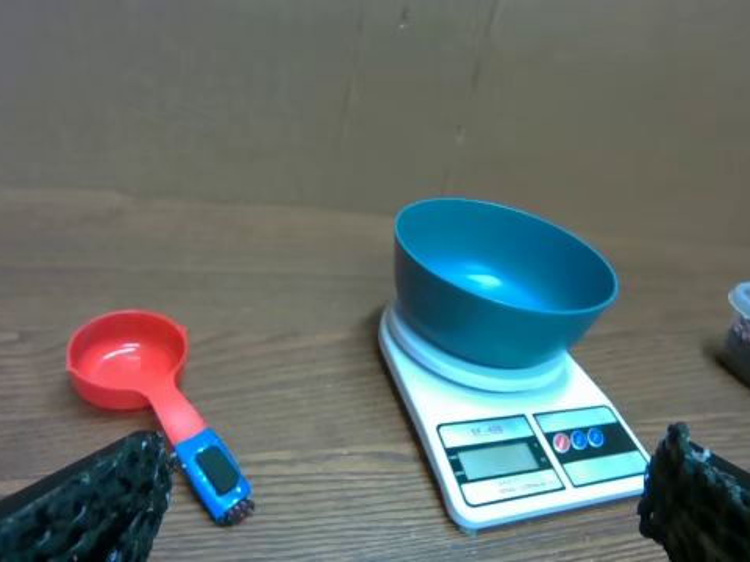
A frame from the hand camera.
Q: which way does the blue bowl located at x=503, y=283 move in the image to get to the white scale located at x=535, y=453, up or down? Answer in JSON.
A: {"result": "down"}
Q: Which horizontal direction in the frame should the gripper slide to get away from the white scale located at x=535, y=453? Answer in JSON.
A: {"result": "left"}
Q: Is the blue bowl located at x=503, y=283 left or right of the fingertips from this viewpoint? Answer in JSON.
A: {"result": "right"}
